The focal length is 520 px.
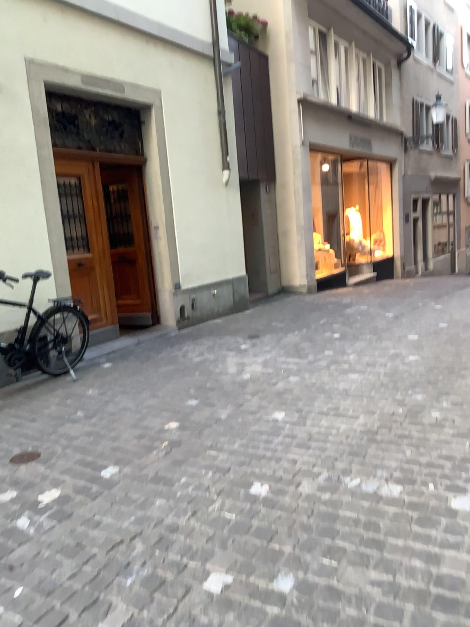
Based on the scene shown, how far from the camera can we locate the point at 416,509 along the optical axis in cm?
231

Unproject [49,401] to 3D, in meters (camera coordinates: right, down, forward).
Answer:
(-1.52, 0.78, 4.27)

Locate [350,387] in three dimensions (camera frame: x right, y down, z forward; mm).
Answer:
(925, 639, 4145)

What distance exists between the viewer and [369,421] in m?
3.38

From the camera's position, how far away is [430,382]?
4004mm

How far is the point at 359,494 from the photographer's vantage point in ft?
8.16

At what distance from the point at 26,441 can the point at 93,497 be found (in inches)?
40.5

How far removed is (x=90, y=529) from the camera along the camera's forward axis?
244cm

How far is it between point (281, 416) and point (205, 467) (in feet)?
2.79

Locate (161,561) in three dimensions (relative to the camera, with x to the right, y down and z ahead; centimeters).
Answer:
(-30, 105, 215)

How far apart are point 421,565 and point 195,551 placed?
0.90m

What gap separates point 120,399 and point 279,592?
2595mm

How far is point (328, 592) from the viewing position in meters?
1.86

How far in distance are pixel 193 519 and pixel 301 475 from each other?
64 centimetres

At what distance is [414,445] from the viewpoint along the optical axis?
2934mm

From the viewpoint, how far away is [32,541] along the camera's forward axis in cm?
239

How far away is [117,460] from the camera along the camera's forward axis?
10.3 feet
